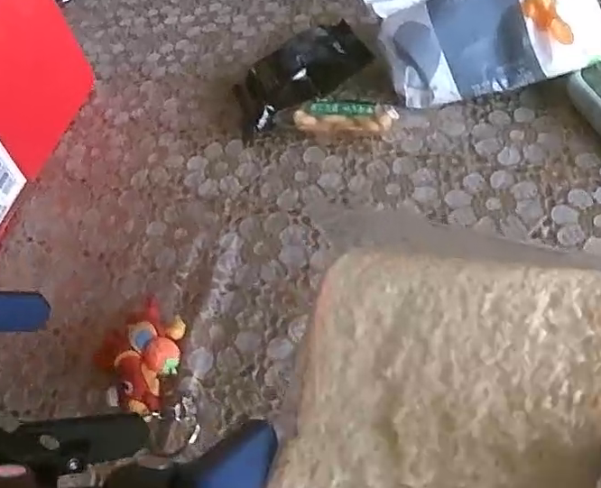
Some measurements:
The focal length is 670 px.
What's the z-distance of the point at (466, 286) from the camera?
It's 14.3 cm away.
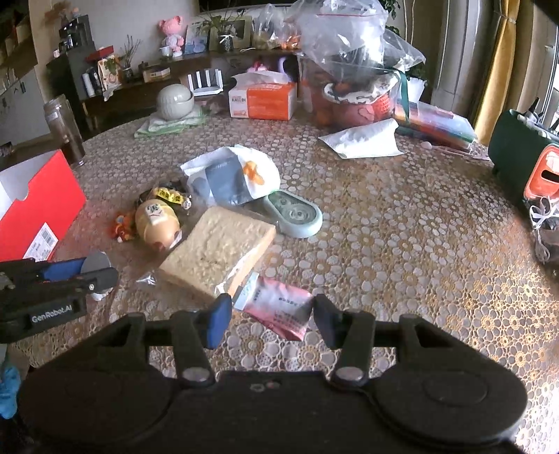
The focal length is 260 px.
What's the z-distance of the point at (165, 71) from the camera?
It's 156.4 cm away.
